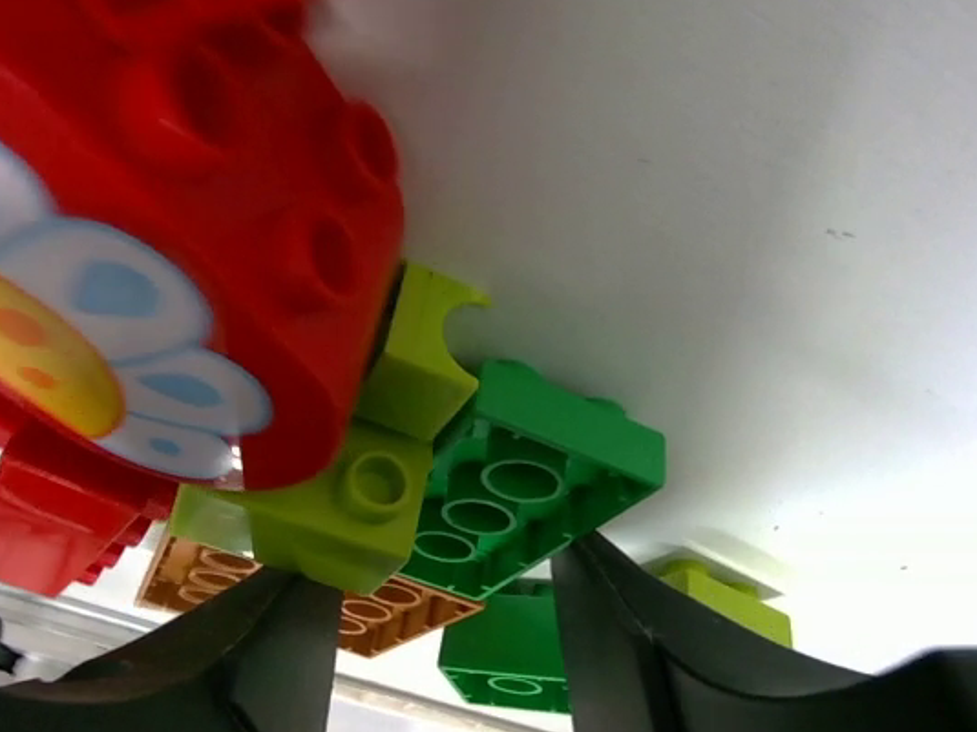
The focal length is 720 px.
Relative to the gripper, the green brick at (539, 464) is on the right.
